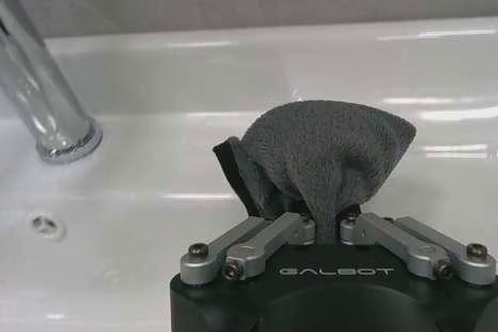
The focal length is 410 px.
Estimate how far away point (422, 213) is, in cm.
26.8
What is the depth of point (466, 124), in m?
0.316
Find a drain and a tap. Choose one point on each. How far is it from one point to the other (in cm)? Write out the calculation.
Drain: at (44, 224), depth ≈ 31.5 cm
Tap: at (3, 38), depth ≈ 26.9 cm
Offset across the image ≈ 13.5 cm
Depth offset = 31.5 - 26.9 = 4.6 cm
Distance = √(offset across the image² + depth offset²) = √(13.5² + 4.6²) = 14.3 cm
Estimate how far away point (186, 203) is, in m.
0.300
